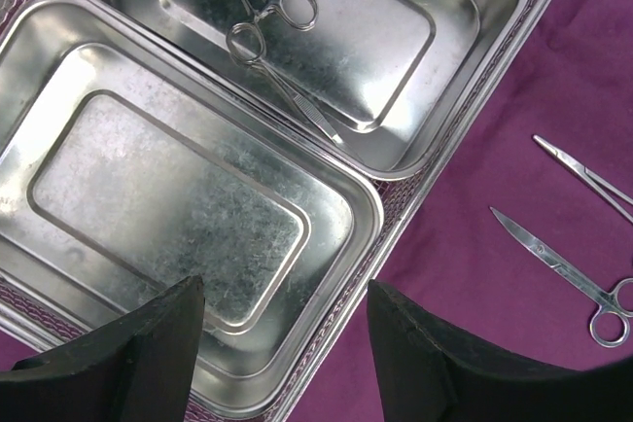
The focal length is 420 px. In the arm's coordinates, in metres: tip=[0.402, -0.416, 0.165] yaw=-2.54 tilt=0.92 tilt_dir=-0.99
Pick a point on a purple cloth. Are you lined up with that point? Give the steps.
Purple cloth: at (601, 87)
Spot straight below the gripper: (281, 272)
Offset right in the image ≈ 0.226 m
Offset up in the image ≈ 0.129 m
Image right, in the arm's axes = (cos(yaw), sin(yaw)) = (cos(-2.54), sin(-2.54)) = (-0.824, -0.566)
Image up, in the arm's axes = (-sin(yaw), cos(yaw)) = (0.566, -0.824)
Move = offset right * image right + offset up * image up = 0.226 * (-0.824, -0.566) + 0.129 * (0.566, -0.824) = (-0.113, -0.234) m
New position = tip + move = (0.402, -0.416) + (-0.113, -0.234) = (0.289, -0.650) m
Length of the move = sqrt((-0.113)^2 + (-0.234)^2) = 0.260 m
Lined up (within 0.02 m)? 0.260 >= 0.02, so no
